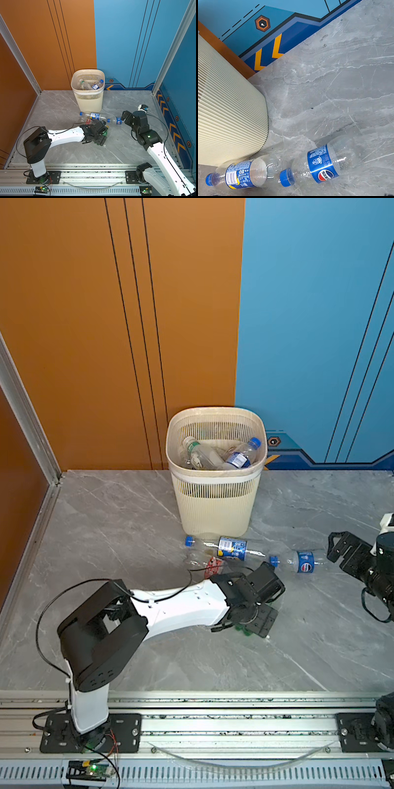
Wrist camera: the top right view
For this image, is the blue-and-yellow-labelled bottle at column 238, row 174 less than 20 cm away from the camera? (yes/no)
No.
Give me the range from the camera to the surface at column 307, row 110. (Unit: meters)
Approx. 0.412 m.
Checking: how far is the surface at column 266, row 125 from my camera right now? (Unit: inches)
Approx. 17.6 in.
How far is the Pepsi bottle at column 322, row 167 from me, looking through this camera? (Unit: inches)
Approx. 10.5 in.
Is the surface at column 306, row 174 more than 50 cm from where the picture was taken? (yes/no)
No.
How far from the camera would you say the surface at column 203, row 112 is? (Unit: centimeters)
Approx. 29.8 cm.
